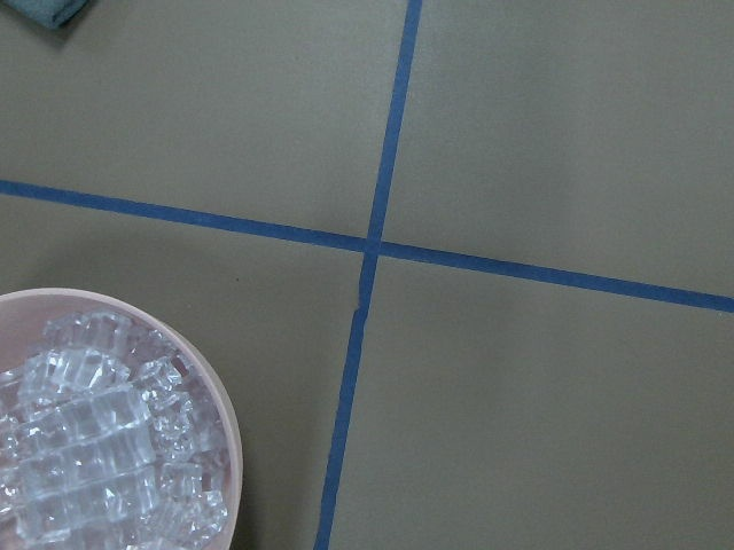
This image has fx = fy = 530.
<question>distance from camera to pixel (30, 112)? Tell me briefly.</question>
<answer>The camera is separated from pixel (30, 112) by 386 mm.</answer>
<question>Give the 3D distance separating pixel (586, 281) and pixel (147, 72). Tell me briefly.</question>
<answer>The direct distance between pixel (586, 281) and pixel (147, 72) works out to 347 mm.</answer>
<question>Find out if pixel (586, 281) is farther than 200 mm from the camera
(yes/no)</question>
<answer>Yes.</answer>
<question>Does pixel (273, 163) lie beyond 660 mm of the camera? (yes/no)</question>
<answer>No.</answer>
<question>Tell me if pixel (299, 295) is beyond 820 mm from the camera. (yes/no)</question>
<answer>No.</answer>
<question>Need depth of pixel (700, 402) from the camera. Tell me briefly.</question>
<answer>Seen from the camera, pixel (700, 402) lies at a depth of 358 mm.</answer>
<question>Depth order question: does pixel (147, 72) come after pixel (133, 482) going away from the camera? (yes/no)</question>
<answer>Yes.</answer>
